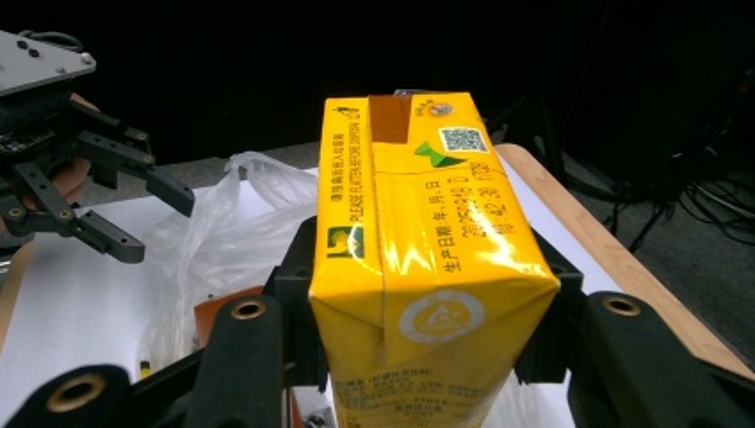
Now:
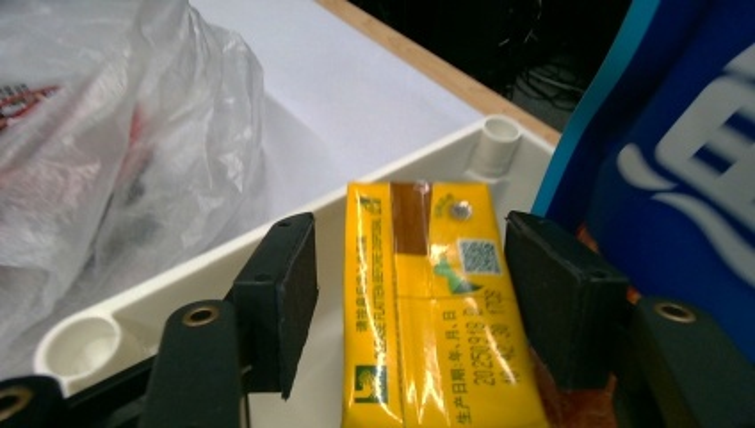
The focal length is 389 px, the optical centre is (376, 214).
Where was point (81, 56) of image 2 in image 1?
hidden
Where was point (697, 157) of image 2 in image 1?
out of view
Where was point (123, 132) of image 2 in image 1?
out of view
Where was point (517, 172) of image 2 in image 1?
out of view
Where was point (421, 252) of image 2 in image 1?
moved
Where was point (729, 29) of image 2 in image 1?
out of view
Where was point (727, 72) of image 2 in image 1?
out of view
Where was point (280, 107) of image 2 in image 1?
hidden
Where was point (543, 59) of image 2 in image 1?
[718, 175]
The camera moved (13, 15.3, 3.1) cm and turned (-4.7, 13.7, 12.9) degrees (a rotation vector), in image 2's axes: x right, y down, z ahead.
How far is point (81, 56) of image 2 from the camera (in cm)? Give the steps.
In image 1: hidden, so can't triangulate
Estimated depth ~ 28.2 cm
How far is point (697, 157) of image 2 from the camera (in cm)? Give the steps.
In image 1: out of view, so can't triangulate
Estimated depth ~ 7.8 cm
